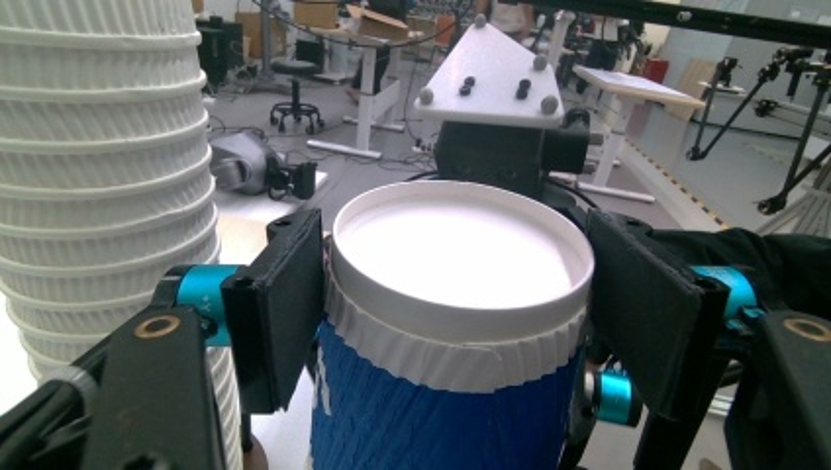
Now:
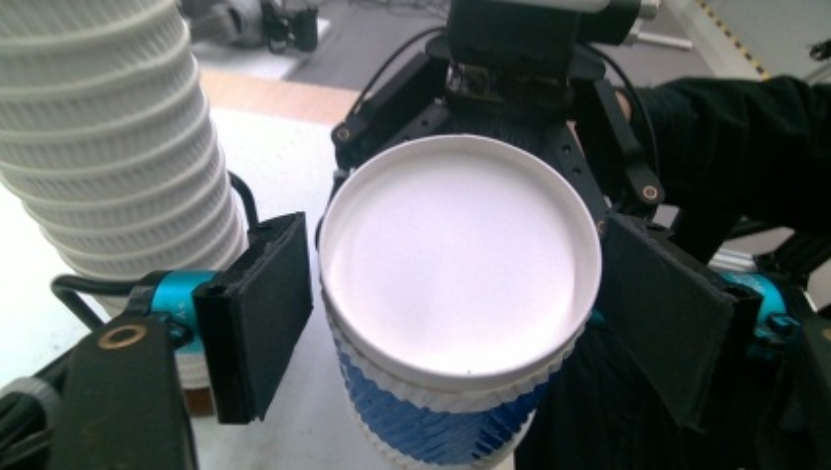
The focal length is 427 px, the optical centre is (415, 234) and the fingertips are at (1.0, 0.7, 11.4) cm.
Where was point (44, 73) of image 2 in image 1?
[85, 215]
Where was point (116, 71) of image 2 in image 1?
[148, 214]
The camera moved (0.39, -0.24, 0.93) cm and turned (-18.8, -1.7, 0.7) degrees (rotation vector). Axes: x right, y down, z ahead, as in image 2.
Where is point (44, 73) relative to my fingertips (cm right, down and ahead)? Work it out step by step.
In image 1: (85, 215)
Lens distortion: small
With the camera's turn undone = (85, 215) rotated by (18.8, 1.7, -0.7) degrees = (82, 74)
Disparity in x = 82 − 44 = 38 px
Pixels from centre = 82 − 415 = -333 px
Depth = (focal length × move right − pixels from centre × move ahead) / disparity = (427 × 0.39 − (-333) × 0.93) / 38 = (166.53 − (-309.69)) / 38 = 476.22 / 38 = 12.5 cm
Right of the camera ≈ -11.0 cm
Down from the camera ≈ -4.8 cm
Offset = (right, down, depth) − fingertips = (-11.0, -4.8, 12.5) − (1.0, 0.7, 11.4) = (-12.0, -5.5, 1.1) cm
Between the fingers? no
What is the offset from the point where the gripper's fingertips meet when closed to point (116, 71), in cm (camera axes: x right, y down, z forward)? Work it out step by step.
In image 1: (148, 214)
Lens distortion: small
With the camera's turn undone = (148, 214) rotated by (18.8, 1.7, -0.7) degrees = (146, 71)
Disparity in x = 146 − 116 = 30 px
Pixels from centre = 146 − 415 = -269 px
Depth = (focal length × move right − pixels from centre × move ahead) / disparity = (427 × 0.39 − (-269) × 0.93) / 30 = (166.53 − (-250.17)) / 30 = 416.7 / 30 = 13.9 cm
Right of the camera ≈ -9.9 cm
Down from the camera ≈ -5.4 cm
Offset = (right, down, depth) − fingertips = (-9.9, -5.4, 13.9) − (1.0, 0.7, 11.4) = (-10.9, -6.1, 2.5) cm
Between the fingers? no
